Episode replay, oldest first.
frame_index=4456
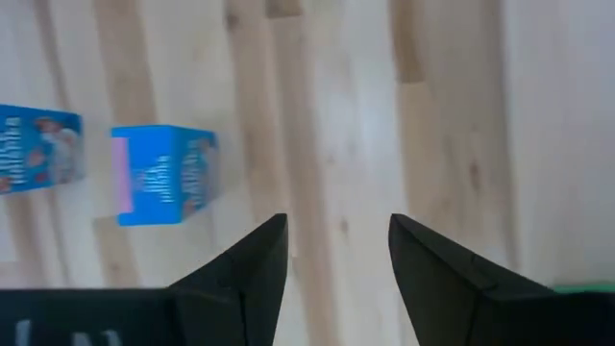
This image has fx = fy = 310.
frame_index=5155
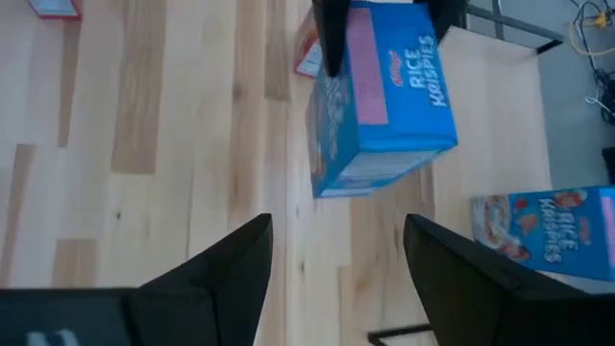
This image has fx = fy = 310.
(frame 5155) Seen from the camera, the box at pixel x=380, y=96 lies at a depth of 12.8 cm.
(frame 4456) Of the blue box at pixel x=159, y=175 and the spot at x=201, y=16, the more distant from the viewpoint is the spot at x=201, y=16.
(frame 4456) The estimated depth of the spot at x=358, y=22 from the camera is 33.1 cm.
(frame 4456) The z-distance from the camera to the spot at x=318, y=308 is 35.9 cm.
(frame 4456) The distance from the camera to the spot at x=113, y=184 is 33.9 cm.
